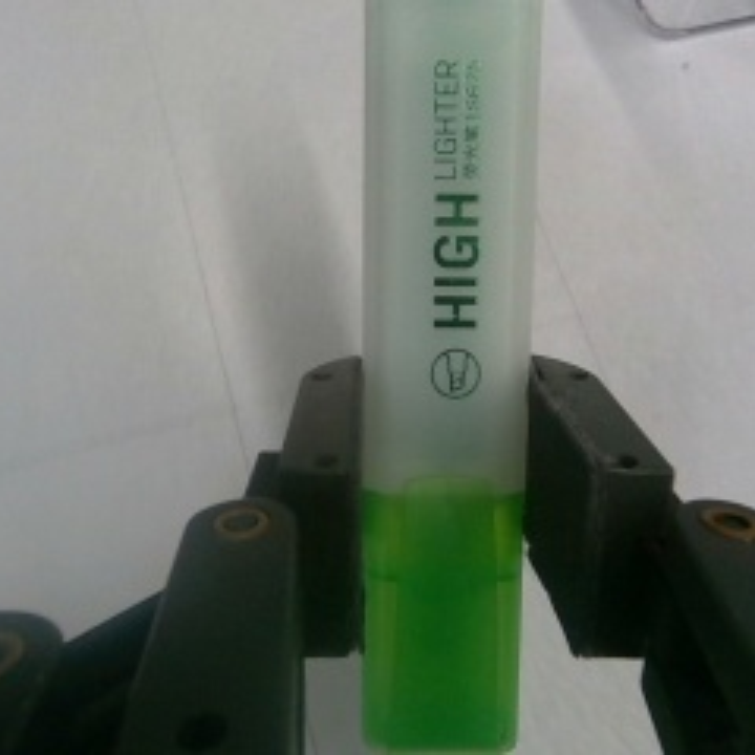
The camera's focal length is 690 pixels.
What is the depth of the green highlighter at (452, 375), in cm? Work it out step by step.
Actual size ≈ 2.0 cm
Edge pixels: (367, 375), (527, 376)
Size in the image = sqrt((527 - 367)^2 + (376 - 375)^2) = 160 px
Depth = focal length * actual size / size in the image = 690 * 2.0 / 160 = 8.6 cm
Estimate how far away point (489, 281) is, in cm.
8.2
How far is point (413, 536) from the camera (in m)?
0.083
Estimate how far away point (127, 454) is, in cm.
16.5
